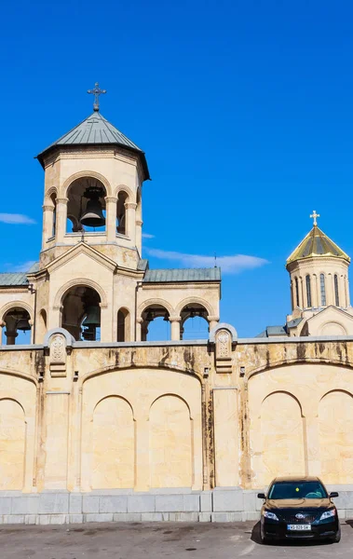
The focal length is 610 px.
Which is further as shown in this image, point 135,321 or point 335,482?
point 135,321

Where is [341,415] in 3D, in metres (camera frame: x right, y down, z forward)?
(5.21, 4.28, 19.41)

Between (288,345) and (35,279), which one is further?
(35,279)

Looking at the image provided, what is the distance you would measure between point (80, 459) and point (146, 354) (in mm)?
3905

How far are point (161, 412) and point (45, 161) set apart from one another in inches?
624

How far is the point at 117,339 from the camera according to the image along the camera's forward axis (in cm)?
2892

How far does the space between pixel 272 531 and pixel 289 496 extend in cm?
133

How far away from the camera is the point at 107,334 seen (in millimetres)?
26719

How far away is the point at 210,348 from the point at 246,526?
17.8 ft

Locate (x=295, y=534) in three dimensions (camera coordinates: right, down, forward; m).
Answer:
(2.69, 5.74, 13.84)

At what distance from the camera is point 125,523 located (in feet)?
59.9

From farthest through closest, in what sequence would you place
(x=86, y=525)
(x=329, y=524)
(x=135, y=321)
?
(x=135, y=321) > (x=86, y=525) > (x=329, y=524)

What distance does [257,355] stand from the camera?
1964cm

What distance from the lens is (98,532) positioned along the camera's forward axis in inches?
661

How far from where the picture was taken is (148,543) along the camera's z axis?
15.1 metres

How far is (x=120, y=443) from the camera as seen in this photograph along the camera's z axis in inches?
776

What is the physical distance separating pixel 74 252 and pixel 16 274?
4658mm

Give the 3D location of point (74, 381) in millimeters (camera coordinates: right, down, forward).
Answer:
(-3311, 3296, 19844)

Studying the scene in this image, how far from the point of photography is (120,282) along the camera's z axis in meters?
28.1

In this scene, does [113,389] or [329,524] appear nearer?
[329,524]

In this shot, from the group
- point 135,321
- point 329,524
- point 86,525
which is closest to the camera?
point 329,524

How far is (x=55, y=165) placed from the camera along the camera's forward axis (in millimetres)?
29625

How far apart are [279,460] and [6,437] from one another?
8.78 m
